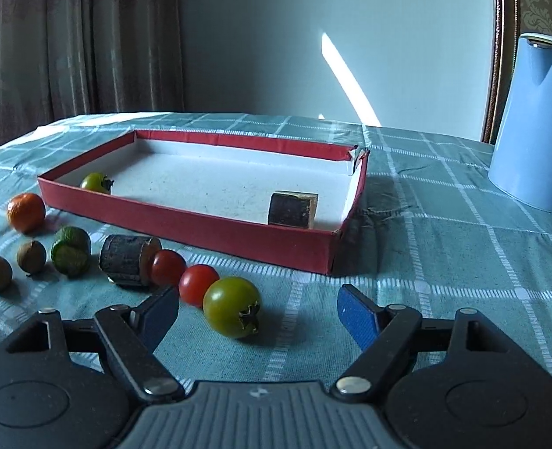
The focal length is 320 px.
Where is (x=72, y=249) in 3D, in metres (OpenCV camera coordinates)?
(-0.147, 0.020, 0.205)

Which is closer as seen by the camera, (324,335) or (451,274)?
(324,335)

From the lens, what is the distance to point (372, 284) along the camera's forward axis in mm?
218

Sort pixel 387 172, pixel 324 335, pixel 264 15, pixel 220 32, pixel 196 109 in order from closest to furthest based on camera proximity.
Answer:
pixel 324 335, pixel 387 172, pixel 264 15, pixel 220 32, pixel 196 109

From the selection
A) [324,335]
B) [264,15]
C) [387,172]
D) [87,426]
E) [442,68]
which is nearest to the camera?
[87,426]

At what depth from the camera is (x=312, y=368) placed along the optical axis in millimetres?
159

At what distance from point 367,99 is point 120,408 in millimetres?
1135

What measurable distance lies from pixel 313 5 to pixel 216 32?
423 mm

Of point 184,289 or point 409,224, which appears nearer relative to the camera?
point 184,289

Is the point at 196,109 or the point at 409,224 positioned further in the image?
the point at 196,109

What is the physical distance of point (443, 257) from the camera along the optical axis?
0.246 meters

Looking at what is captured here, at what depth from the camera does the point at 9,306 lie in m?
0.172

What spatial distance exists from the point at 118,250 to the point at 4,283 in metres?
0.108

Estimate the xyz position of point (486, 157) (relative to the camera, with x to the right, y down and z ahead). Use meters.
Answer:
(0.390, -0.118, 0.506)

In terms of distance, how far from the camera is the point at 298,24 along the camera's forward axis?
100.9 cm

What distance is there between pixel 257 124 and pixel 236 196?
30.5 cm

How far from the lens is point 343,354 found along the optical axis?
16.7 centimetres

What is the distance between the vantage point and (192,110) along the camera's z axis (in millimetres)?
1366

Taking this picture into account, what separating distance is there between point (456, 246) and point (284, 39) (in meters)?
1.063

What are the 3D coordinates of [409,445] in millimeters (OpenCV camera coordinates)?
(22, 36, 41)

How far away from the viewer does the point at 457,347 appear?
2.66 inches

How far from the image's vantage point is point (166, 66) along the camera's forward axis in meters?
1.248

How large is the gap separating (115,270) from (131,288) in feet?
0.064
